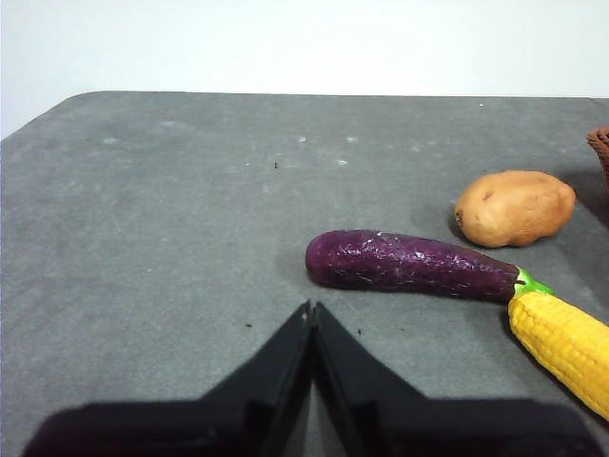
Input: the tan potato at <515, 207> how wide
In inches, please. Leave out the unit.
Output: 2.5
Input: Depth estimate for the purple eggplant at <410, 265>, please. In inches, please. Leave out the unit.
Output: 11.6
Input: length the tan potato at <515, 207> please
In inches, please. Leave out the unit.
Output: 3.8
